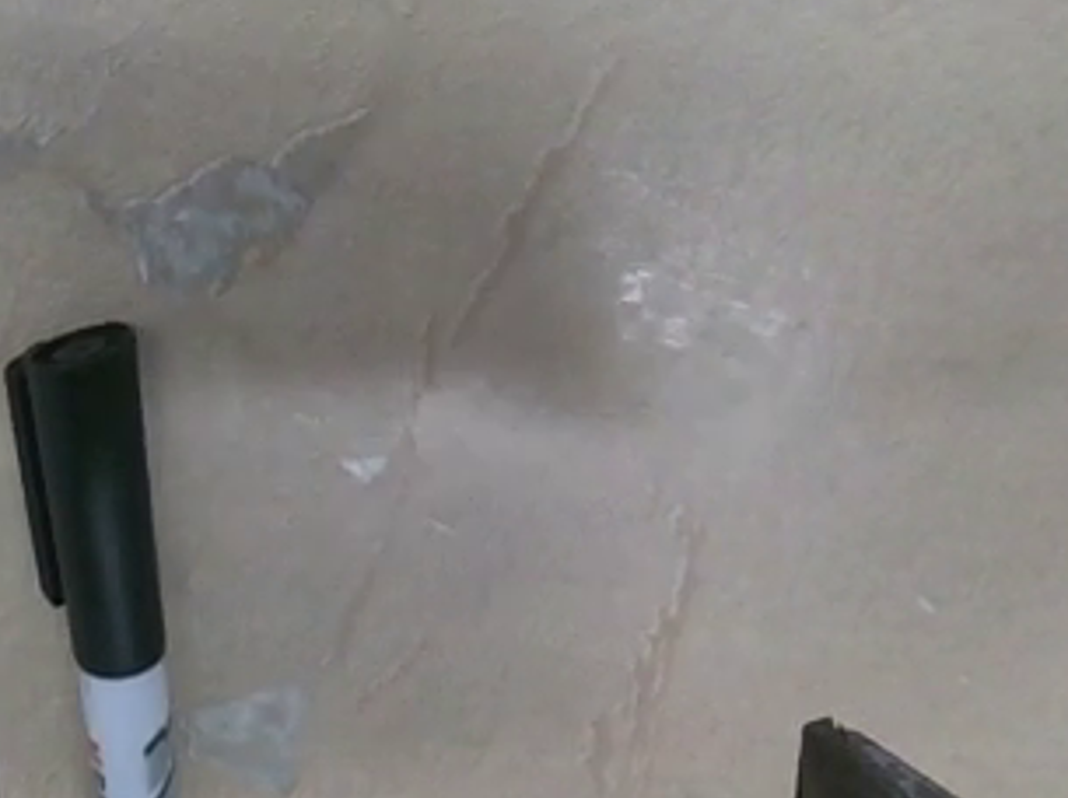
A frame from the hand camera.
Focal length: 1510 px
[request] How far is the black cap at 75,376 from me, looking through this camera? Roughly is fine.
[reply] 0.16m
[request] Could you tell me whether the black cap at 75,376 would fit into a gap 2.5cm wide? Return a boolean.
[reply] True
